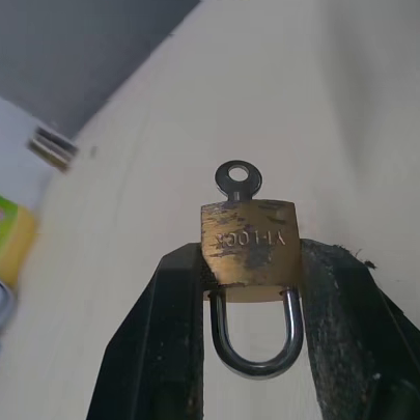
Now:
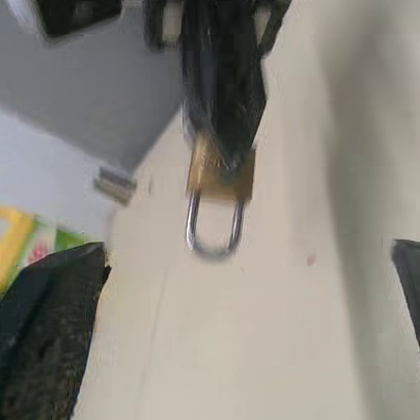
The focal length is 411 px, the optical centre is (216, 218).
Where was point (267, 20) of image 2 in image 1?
out of view
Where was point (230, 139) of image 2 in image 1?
moved
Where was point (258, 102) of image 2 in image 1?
moved
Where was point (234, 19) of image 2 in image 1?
moved
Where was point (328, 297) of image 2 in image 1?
hidden
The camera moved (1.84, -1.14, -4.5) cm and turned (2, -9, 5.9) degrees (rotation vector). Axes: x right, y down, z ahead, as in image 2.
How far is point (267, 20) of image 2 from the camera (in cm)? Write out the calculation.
In image 1: out of view, so can't triangulate
Estimated depth ≈ 14.8 cm
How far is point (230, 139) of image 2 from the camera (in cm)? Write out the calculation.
In image 1: it moved, so can't triangulate
Estimated depth ≈ 12.8 cm
